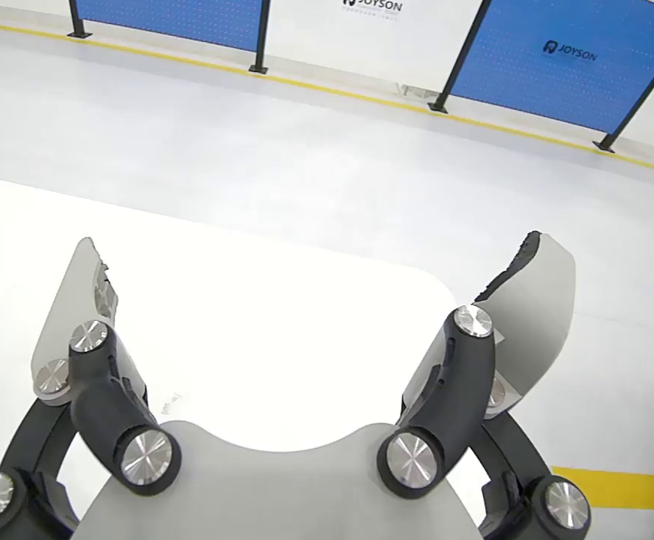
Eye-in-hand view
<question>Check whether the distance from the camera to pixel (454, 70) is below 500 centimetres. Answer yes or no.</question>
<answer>Yes</answer>
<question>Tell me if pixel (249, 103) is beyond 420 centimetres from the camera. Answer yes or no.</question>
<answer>No</answer>
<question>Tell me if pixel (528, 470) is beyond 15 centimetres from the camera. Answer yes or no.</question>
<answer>No</answer>
